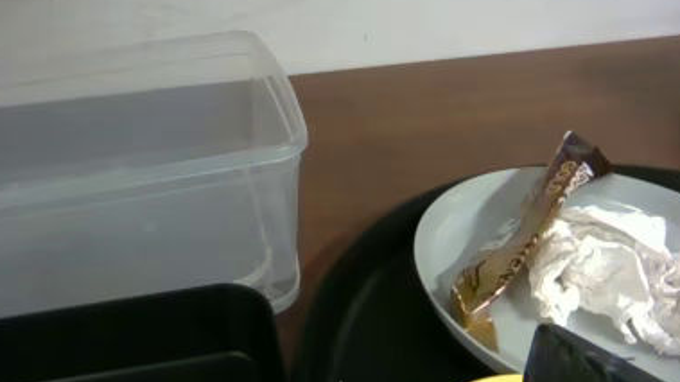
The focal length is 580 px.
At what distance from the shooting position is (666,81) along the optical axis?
587 mm

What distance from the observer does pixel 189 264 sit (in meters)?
0.323

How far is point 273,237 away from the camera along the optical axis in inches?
12.98

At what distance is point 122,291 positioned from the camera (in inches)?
12.68

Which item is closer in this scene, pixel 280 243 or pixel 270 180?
pixel 270 180

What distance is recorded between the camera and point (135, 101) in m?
0.443

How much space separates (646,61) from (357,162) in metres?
0.342

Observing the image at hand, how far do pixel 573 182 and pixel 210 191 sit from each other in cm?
21.6

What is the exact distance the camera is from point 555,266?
1.087 feet

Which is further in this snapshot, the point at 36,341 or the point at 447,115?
the point at 447,115

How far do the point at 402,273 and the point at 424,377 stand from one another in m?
0.074

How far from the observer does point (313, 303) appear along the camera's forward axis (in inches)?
12.66

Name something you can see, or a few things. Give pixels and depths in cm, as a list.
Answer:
- tub [33, 189]: 26.1 cm

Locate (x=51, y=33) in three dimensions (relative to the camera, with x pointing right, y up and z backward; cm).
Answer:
(-28.5, 15.6, -53.3)

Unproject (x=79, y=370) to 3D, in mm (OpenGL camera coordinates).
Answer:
(-136, -94, -293)

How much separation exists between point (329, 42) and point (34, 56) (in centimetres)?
30.2

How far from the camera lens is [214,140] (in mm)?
478
